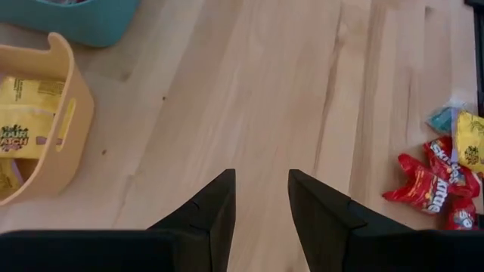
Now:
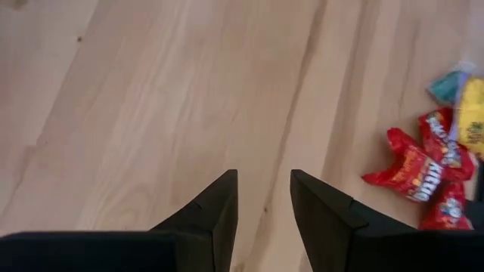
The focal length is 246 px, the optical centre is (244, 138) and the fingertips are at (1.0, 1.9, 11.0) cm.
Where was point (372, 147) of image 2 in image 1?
[388, 171]
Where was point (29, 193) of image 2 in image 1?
[130, 211]
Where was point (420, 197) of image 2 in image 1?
[433, 209]
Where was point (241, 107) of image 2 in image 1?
[280, 143]
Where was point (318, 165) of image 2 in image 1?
[345, 187]
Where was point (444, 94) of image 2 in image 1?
[441, 125]
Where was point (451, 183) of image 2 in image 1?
[459, 198]
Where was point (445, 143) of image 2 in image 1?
[449, 165]
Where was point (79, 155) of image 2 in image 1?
[164, 181]
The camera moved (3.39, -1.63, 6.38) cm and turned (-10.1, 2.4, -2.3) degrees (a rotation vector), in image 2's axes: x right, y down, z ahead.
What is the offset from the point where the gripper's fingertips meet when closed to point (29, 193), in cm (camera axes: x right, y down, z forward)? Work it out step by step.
Match in image 1: (130, 211)
Lens distortion: small
With the camera's turn undone = (130, 211) rotated by (10.1, -2.4, 2.3) degrees = (119, 162)
Shift in x = 119 - 29 = 90 px
Pixels from centre = 119 - 244 = -125 px
Depth = (focal length * move right - pixels from centre * move ahead) / shift = (246 * 3.39 - (-125) * 6.38) / 90 = (833.94 - (-797.5)) / 90 = 1631.44 / 90 = 18.1 cm
Right of the camera ~ -16.0 cm
Down from the camera ~ 4.1 cm
From the fingertips = (right, down, depth) - fingertips = (-16.0, 4.1, 18.1) - (1.0, 1.9, 11.0) = (-17.0, 2.2, 7.1) cm
Would closing now pinch that exact spot? no
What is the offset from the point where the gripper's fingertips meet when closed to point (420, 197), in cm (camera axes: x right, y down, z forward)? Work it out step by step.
Match in image 1: (433, 209)
Lens distortion: small
With the camera's turn undone = (433, 209) rotated by (10.1, -2.4, 2.3) degrees = (409, 169)
Shift in y = 169 - 197 = -28 px
Pixels from centre = 169 - 138 = 31 px
Depth = (focal length * move down - pixels from centre * move ahead) / shift = (246 * (-1.63) - 31 * 6.38) / (-28) = (-400.98 - 197.78) / (-28) = -598.76 / (-28) = 21.4 cm
Right of the camera ~ 15.5 cm
Down from the camera ~ 5.2 cm
From the fingertips = (right, down, depth) - fingertips = (15.5, 5.2, 21.4) - (1.0, 1.9, 11.0) = (14.5, 3.3, 10.4) cm
Would closing now pinch that exact spot? no
